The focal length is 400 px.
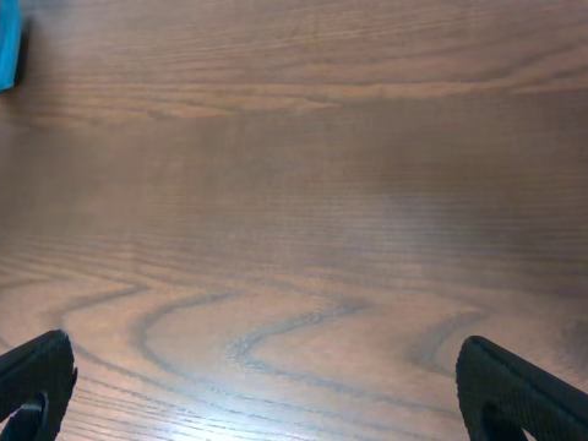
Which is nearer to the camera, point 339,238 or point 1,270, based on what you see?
point 339,238

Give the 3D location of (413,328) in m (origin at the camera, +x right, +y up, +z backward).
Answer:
(0.087, -0.079, -0.298)

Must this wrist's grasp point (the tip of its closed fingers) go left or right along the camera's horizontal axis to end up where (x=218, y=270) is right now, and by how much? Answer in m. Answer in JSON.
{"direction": "left", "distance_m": 0.059}

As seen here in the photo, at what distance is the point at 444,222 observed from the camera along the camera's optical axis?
318 millimetres

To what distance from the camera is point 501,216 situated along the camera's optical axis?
1.016 ft

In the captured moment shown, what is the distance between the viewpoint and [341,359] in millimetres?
302

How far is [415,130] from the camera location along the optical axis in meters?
0.348

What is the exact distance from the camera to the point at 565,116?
0.323 m

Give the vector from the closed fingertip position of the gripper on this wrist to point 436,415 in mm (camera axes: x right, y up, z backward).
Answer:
(104, -98, -182)

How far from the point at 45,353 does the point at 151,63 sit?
44.1 cm

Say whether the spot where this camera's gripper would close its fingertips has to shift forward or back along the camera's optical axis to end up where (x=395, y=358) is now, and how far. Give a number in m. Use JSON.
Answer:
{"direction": "forward", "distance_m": 0.199}

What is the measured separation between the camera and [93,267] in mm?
378

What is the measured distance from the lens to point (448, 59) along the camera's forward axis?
14.26 inches

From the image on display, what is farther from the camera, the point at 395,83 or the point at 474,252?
the point at 395,83

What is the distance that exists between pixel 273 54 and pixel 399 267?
0.252 metres

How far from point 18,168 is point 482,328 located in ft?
1.660

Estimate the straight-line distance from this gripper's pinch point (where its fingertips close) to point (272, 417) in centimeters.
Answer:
23.4

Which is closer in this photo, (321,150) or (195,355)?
(195,355)

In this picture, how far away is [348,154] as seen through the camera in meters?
0.354

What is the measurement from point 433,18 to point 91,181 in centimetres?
38.0

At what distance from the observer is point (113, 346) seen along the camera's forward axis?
34.6cm

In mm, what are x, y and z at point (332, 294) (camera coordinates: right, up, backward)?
(30, -59, -318)

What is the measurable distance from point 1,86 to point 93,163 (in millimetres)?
206

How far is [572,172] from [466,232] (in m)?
0.088

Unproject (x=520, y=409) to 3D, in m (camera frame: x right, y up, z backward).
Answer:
(0.041, -0.035, -0.076)

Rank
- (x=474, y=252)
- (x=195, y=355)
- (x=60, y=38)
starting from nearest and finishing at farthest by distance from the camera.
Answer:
(x=474, y=252), (x=195, y=355), (x=60, y=38)

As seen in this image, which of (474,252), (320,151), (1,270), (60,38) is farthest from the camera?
(60,38)
